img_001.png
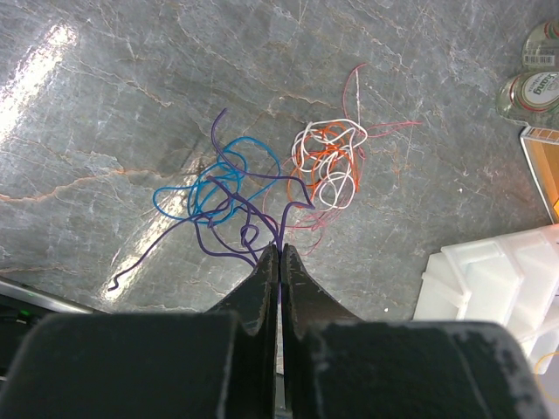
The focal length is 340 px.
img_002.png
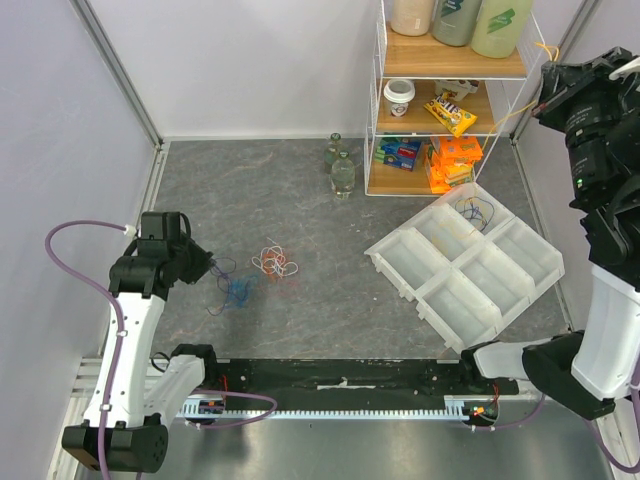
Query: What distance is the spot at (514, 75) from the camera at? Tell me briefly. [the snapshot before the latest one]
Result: It's 44.6 centimetres away.
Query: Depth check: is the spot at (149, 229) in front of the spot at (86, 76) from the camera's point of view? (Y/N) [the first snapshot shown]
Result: N
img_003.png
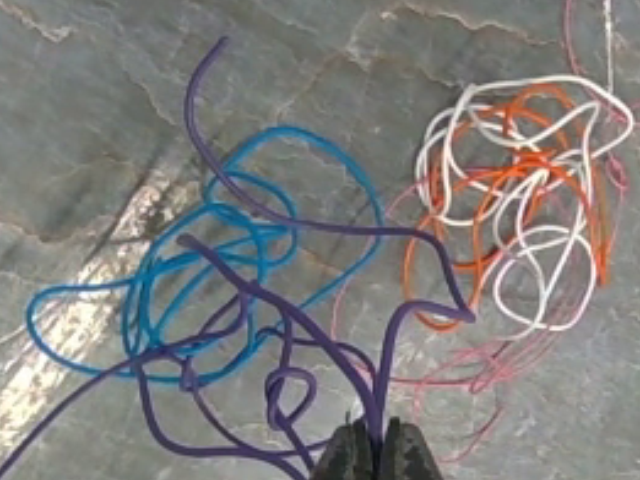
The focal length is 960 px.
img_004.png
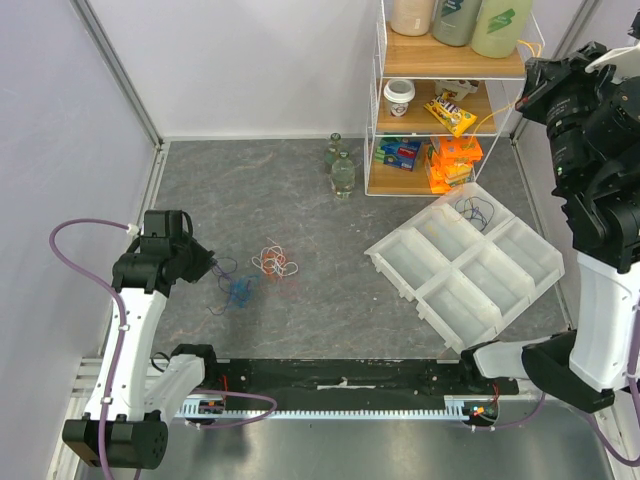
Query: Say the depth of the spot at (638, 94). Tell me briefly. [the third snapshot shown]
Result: The camera is 36.2 centimetres from the spot at (638, 94).
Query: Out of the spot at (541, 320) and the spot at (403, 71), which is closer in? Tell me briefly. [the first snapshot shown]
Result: The spot at (403, 71), I think.
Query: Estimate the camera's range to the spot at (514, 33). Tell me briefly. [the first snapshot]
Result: It's 42.0 centimetres away.
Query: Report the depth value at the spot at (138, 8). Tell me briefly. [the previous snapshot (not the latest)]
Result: 28.7 centimetres from the camera.
